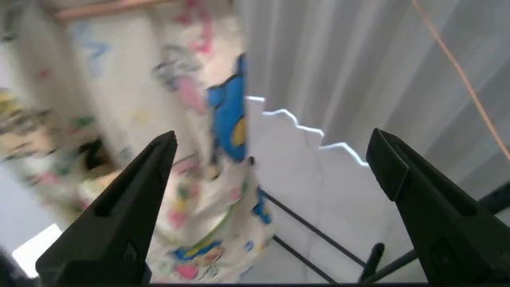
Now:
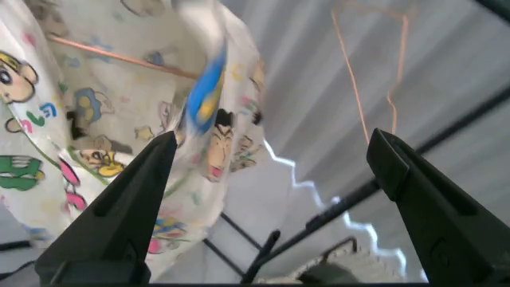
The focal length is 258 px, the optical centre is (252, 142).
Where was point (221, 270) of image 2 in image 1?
out of view
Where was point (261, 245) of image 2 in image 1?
[365, 261]
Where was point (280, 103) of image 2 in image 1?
[360, 105]
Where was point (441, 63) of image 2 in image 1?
out of view
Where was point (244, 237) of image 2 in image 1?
[344, 254]
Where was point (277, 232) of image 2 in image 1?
[381, 245]
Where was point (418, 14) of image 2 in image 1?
out of view
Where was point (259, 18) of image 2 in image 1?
[323, 24]
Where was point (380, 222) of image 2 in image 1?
out of view
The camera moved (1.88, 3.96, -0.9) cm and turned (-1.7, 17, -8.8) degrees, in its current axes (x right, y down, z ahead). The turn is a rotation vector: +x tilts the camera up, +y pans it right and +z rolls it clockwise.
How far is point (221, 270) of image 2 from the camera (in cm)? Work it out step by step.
Match in image 1: out of view, so can't triangulate
Depth by eye ≈ 104.1 cm
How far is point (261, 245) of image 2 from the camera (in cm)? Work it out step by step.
Match in image 1: (365, 261)
Lens distortion: small
Without the rotation = (365, 261) rotated by (1.7, -17, 8.8) degrees = (265, 253)
Disparity in y = 253 − 245 = 8 px, too small to triangulate
Depth by eye ≈ 116.6 cm
